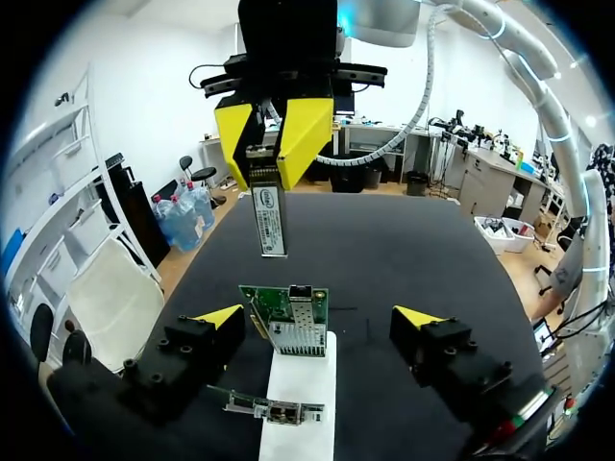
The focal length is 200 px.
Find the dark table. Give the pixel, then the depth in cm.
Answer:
(405,251), 37.4 cm

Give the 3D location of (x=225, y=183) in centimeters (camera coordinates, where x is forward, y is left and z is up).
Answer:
(263.1, 131.4, 73.3)

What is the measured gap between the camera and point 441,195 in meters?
2.112

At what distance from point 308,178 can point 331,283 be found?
2.466 m

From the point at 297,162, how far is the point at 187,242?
5.969ft

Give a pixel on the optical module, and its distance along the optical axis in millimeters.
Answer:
(269, 207), 110 millimeters

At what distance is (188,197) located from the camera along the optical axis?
1.490m

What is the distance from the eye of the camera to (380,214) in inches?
19.01

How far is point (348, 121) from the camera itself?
2136 mm

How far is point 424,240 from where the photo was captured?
1.302 ft

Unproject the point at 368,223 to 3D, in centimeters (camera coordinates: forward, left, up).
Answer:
(45.3, -11.8, 2.7)

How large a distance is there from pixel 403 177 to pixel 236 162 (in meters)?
2.803

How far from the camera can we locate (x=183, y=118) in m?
1.729

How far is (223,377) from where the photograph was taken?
19.3cm

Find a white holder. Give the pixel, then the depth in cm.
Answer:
[300, 383], 19.0 cm

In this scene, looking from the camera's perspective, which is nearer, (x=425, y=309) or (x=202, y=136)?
(x=425, y=309)

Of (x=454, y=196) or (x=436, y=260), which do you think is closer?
(x=436, y=260)

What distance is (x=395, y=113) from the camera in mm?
2240

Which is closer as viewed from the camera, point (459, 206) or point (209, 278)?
point (209, 278)

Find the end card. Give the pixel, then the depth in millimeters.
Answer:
[285, 322], 165 millimeters

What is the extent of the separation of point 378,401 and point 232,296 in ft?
0.880
